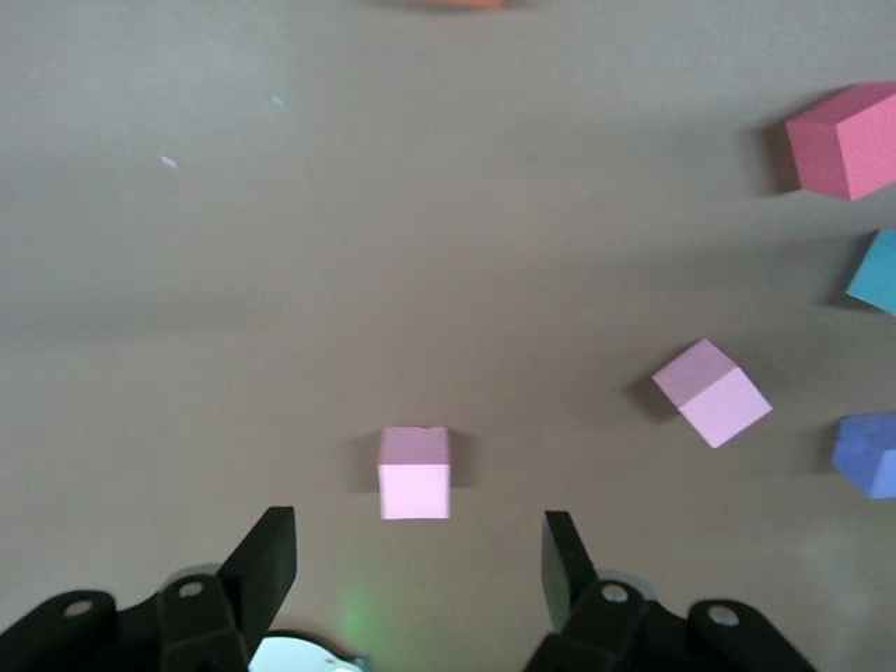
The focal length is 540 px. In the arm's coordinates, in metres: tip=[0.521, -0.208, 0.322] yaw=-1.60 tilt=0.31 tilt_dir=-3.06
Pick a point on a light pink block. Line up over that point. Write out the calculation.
Light pink block: pixel (702, 381)
Going straight down, the gripper lands at: (425, 269)
Error right in the picture ~ 0.235 m
Error up in the picture ~ -0.093 m
Picture right, in the arm's axes = (cos(yaw), sin(yaw)) = (cos(-1.60), sin(-1.60)) = (-0.029, -1.000)
Picture up, in the arm's axes = (-sin(yaw), cos(yaw)) = (1.000, -0.029)
Move = error right * picture right + error up * picture up = 0.235 * (-0.029, -1.000) + (-0.093) * (1.000, -0.029) = (-0.100, -0.232) m
Target = tip + move = (0.521, -0.208) + (-0.100, -0.232) = (0.421, -0.440) m
Distance to move = sqrt((-0.100)**2 + (-0.232)**2) = 0.253 m
Lined up before moving (within 0.02 m)? 0.253 >= 0.02, so no
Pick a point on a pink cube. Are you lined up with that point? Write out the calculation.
Pink cube: pixel (415, 461)
Going straight down, the gripper lands at: (425, 269)
Error right in the picture ~ -0.015 m
Error up in the picture ~ -0.162 m
Picture right, in the arm's axes = (cos(yaw), sin(yaw)) = (cos(-1.60), sin(-1.60)) = (-0.029, -1.000)
Picture up, in the arm's axes = (-sin(yaw), cos(yaw)) = (1.000, -0.029)
Move = error right * picture right + error up * picture up = -0.015 * (-0.029, -1.000) + (-0.162) * (1.000, -0.029) = (-0.162, 0.020) m
Target = tip + move = (0.521, -0.208) + (-0.162, 0.020) = (0.359, -0.188) m
Distance to move = sqrt((-0.162)**2 + 0.020**2) = 0.163 m
Lined up (within 0.02 m)? 0.163 >= 0.02, so no
